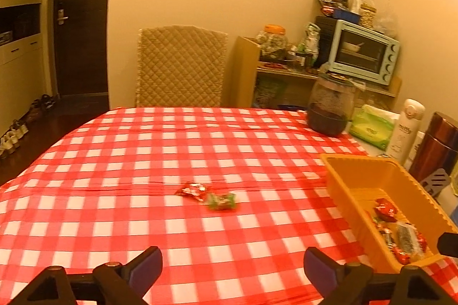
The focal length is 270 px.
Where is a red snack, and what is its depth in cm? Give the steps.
Location: (190, 189)
Edge pixels: (181, 187), (206, 194)
Apparent span = sqrt((206 - 181)^2 + (194 - 187)^2) = 26 px
Real span: about 4.5 cm
Depth = focal length * real span / apparent span = 270 * 4.5 / 26 = 46.7 cm
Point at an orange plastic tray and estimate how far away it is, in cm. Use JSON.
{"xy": [358, 181], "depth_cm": 51.1}
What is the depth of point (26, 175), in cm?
41.4
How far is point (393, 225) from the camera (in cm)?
43.2
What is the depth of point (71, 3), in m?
2.05
